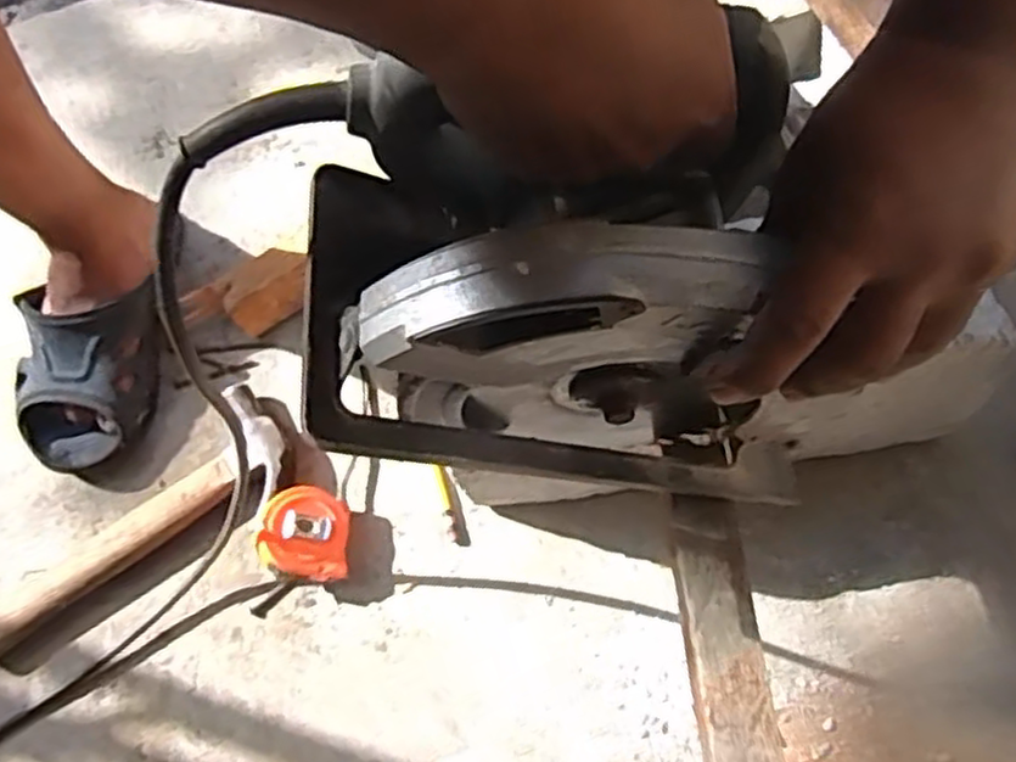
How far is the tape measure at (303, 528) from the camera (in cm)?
67.8
